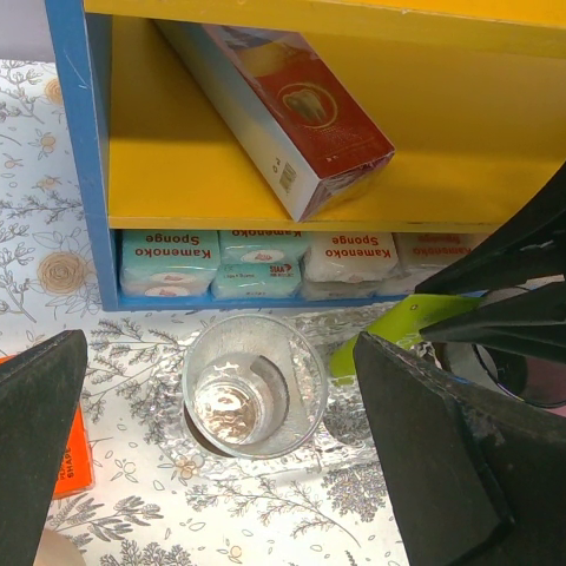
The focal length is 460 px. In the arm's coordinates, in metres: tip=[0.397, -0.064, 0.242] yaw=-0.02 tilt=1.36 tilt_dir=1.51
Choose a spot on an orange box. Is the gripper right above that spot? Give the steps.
Orange box: pixel (76, 472)
Going straight down, the gripper lands at: (169, 445)
Offset right in the picture ~ -0.062 m
Offset up in the picture ~ -0.022 m
Picture right, in the arm's axes = (cos(yaw), sin(yaw)) = (cos(-0.02), sin(-0.02)) = (1.000, -0.020)
Picture up, in the arm's axes = (-sin(yaw), cos(yaw)) = (0.020, 1.000)
Move = offset right * picture right + offset up * picture up = -0.062 * (1.000, -0.020) + (-0.022) * (0.020, 1.000) = (-0.062, -0.021) m
Goal = tip + move = (0.397, -0.064) + (-0.062, -0.021) = (0.335, -0.085) m
Distance to move = sqrt((-0.062)**2 + (-0.021)**2) = 0.065 m
Lined up (within 0.02 m)? 0.065 >= 0.02, so no
